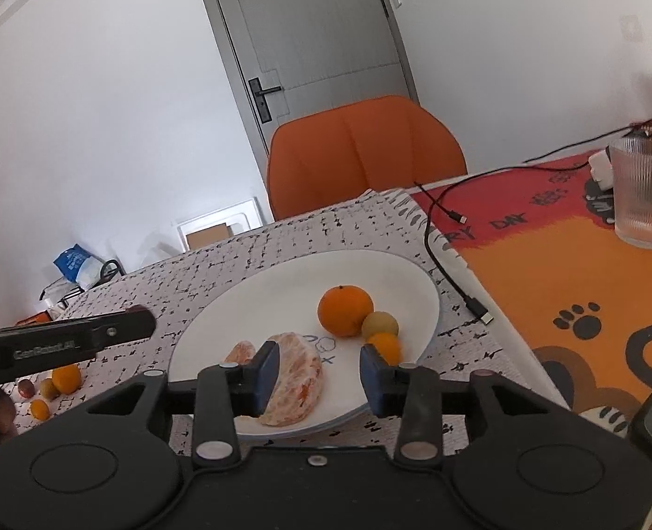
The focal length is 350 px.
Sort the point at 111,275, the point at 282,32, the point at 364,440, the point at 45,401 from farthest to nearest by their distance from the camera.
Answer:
the point at 111,275
the point at 282,32
the point at 45,401
the point at 364,440

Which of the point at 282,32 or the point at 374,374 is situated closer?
the point at 374,374

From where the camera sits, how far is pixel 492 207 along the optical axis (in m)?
0.423

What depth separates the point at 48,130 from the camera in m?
1.453

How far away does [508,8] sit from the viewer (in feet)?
2.098

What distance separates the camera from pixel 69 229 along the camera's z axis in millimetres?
1728

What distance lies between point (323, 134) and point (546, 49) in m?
0.615

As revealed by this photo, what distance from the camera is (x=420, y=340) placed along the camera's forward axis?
0.648ft

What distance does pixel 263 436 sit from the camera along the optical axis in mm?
164

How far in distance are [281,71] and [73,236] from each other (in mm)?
1573

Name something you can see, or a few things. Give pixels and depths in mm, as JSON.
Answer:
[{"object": "white plate", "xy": [383, 272], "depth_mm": 289}]

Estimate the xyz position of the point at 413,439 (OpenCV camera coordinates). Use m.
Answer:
(0.017, 0.034, 0.060)

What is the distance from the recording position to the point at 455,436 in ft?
0.526

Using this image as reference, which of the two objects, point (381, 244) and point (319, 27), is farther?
point (319, 27)

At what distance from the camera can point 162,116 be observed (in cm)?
154.1

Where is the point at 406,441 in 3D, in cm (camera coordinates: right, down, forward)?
(1.6, 3.4, 6.0)

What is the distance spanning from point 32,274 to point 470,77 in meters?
2.780

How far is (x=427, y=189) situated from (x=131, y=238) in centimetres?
180.2
